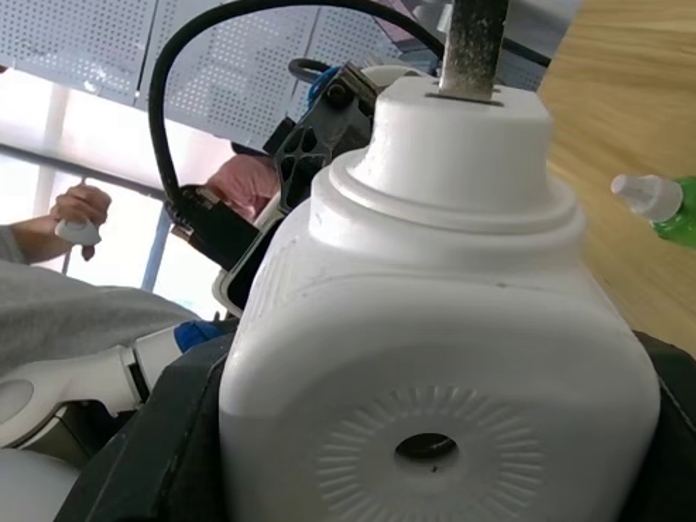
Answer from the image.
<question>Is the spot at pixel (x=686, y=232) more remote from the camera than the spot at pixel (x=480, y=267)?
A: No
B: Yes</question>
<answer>B: Yes</answer>
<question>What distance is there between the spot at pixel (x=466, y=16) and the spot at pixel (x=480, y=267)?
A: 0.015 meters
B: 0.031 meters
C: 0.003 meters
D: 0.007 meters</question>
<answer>B: 0.031 meters</answer>
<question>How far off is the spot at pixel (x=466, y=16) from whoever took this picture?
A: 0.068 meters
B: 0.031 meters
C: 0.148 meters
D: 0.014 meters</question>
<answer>A: 0.068 meters</answer>
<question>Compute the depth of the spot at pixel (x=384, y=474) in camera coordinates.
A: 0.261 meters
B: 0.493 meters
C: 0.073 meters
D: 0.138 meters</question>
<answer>C: 0.073 meters</answer>
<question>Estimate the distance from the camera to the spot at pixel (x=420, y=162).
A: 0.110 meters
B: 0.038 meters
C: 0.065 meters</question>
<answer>C: 0.065 meters</answer>
